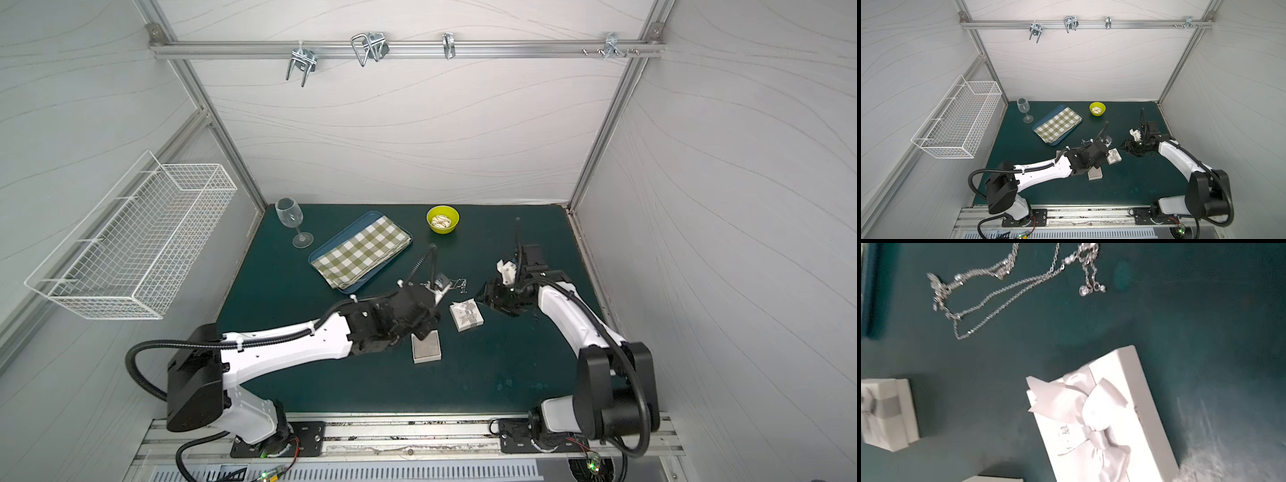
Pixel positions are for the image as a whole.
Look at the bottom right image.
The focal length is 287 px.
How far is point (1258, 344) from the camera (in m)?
0.138
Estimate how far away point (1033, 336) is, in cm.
21.8
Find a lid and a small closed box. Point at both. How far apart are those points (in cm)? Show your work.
Lid: at (1104, 428), depth ≈ 16.5 cm
Small closed box: at (887, 419), depth ≈ 31.8 cm
Difference in the image plane ≈ 22.1 cm
Depth difference = 31.8 - 16.5 = 15.3 cm
Total distance = √(difference in the image plane² + depth difference²) = √(22.1² + 15.3²) = 26.9 cm
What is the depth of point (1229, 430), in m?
0.151
